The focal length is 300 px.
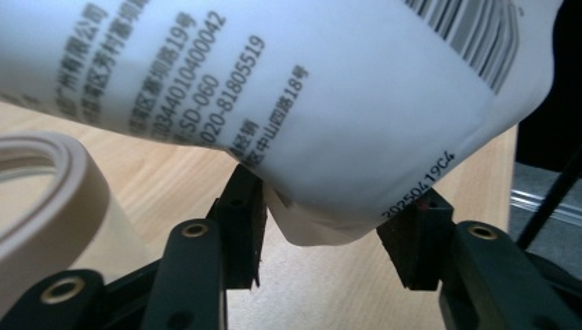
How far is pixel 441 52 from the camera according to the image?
0.068 metres

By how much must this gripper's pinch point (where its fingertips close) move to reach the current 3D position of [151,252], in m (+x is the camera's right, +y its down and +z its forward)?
(-0.093, 0.045, 0.064)

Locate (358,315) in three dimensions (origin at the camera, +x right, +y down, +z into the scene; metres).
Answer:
(0.032, 0.071, 0.141)

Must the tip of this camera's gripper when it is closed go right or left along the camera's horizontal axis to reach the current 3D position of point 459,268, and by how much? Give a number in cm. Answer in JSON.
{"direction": "right", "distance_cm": 2.7}

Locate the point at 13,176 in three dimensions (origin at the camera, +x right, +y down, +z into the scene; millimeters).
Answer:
(-99, 4, 105)

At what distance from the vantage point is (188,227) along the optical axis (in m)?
0.069

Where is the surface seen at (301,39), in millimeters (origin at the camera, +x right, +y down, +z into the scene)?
(2, -26, 62)

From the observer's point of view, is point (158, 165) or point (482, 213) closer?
point (482, 213)

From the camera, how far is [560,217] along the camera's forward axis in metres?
0.957

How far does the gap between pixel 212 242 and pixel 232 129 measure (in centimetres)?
2.5

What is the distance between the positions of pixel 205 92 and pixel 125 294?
44 millimetres

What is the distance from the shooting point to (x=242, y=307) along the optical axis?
0.147 metres

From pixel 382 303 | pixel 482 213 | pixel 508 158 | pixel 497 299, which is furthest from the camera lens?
pixel 508 158

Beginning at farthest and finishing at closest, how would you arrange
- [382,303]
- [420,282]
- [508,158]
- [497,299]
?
1. [508,158]
2. [382,303]
3. [420,282]
4. [497,299]

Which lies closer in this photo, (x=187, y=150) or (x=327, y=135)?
(x=327, y=135)

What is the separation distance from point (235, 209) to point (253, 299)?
9.7cm

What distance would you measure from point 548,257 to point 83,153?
1.141 m

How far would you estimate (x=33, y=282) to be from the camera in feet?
0.236

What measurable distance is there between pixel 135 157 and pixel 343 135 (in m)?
0.241

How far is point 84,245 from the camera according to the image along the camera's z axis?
0.278 ft

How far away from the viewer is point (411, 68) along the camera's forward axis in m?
0.067

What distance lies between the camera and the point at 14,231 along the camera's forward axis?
0.072m

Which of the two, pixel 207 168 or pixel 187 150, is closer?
pixel 207 168

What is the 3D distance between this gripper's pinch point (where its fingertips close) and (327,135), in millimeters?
49

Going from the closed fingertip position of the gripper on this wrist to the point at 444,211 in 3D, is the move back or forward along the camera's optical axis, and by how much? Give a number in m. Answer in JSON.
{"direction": "back", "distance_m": 0.042}

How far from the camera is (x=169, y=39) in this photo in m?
0.057

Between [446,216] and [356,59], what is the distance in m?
0.043
